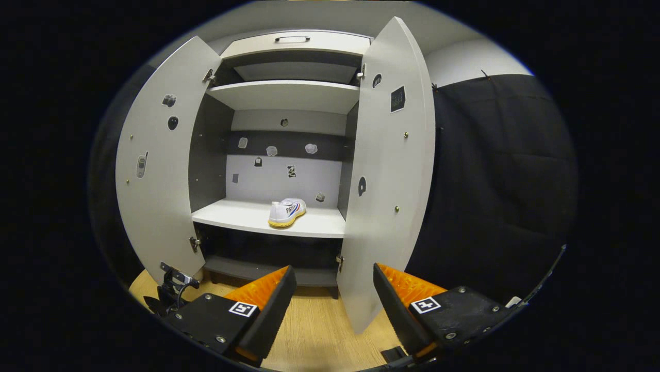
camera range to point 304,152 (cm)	63
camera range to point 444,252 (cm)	77
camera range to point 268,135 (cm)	60
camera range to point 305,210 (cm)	56
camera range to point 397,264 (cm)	17
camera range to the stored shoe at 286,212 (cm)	42
